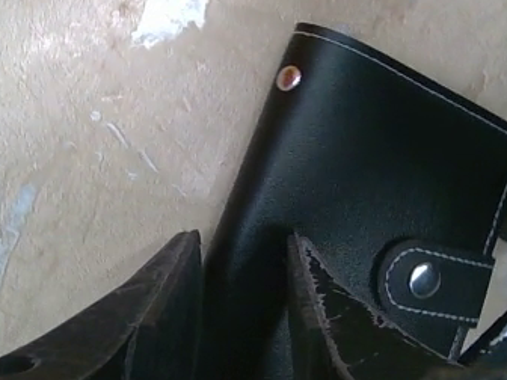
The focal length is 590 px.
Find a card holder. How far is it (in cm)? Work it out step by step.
Position in the image: (370, 162)
Edge pixels: (224, 208), (480, 306)
Size in the image = √((480 − 224)² + (306 − 208)²) = 274 px
Physical size ≈ 7.8 cm
Distance = focal length × physical size ÷ size in the image = 590 × 7.8 ÷ 274 = 16.8 cm
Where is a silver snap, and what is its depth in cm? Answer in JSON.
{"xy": [423, 282], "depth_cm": 15.9}
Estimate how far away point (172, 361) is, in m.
0.104
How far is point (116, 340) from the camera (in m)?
0.083
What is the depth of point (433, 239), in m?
0.163
